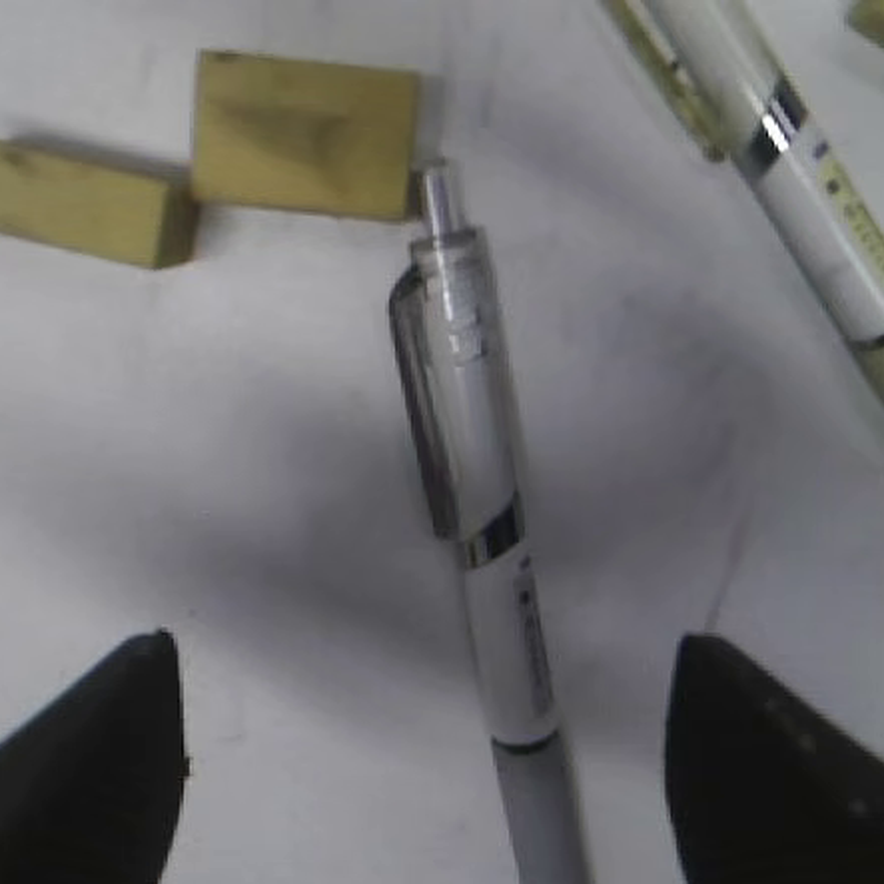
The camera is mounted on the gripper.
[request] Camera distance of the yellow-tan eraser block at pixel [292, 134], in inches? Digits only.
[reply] 5.2
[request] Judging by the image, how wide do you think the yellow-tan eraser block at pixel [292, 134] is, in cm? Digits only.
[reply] 1.9
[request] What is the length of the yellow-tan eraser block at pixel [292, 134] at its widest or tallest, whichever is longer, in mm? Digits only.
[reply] 30
